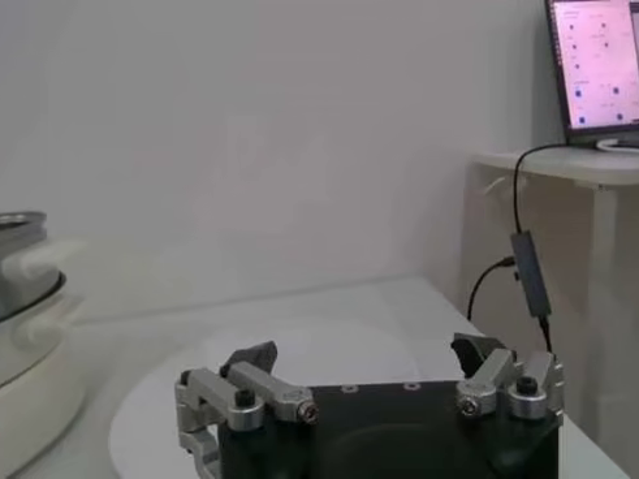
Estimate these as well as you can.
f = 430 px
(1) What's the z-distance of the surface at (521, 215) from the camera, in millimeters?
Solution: 760 mm
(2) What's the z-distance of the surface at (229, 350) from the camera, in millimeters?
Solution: 559 mm
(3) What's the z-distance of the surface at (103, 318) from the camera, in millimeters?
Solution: 748 mm
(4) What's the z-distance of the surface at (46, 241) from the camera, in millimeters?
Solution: 453 mm
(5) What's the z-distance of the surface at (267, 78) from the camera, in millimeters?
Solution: 679 mm
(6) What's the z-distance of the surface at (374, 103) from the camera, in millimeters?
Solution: 708 mm
